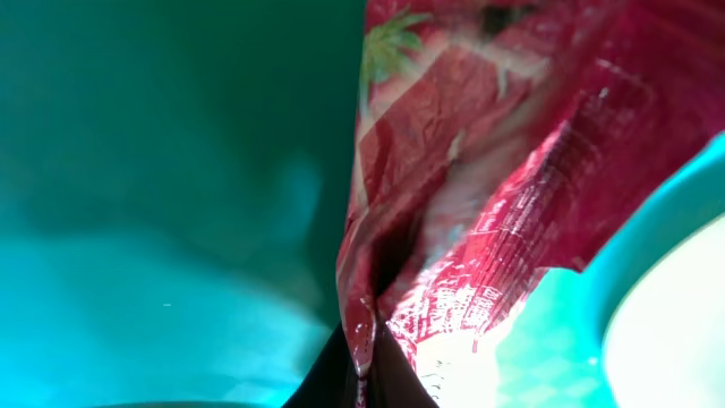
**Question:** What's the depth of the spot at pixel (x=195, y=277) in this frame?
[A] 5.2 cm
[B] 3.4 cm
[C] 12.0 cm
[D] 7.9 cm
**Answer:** [D] 7.9 cm

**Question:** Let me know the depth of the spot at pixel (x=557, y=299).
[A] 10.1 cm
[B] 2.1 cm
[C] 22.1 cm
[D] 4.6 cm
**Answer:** [A] 10.1 cm

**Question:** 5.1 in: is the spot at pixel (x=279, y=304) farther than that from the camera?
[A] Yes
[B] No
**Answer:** [B] No

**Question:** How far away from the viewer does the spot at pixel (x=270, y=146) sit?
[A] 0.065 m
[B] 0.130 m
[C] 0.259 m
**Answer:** [A] 0.065 m

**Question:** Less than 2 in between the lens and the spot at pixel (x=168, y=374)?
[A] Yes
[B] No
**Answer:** [B] No

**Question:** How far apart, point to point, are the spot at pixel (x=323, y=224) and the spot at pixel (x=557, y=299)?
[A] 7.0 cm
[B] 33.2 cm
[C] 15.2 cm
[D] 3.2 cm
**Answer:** [A] 7.0 cm

